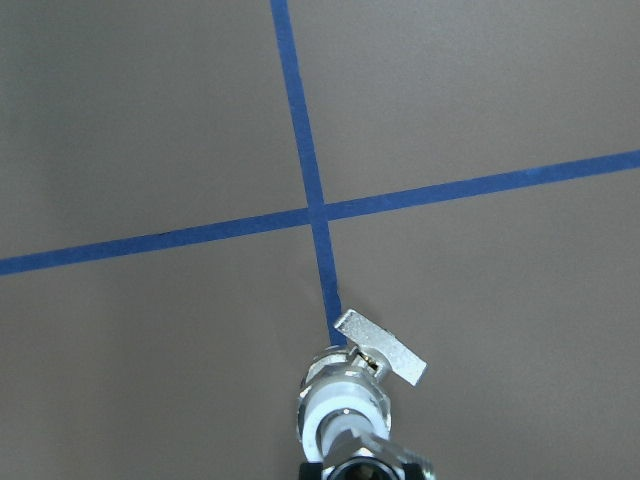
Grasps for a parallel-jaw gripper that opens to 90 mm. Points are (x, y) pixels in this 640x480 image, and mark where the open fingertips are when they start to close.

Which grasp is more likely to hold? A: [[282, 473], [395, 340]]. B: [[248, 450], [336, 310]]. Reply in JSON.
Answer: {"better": "A", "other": "slips"}

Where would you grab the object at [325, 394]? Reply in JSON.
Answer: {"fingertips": [[276, 346], [417, 453]]}

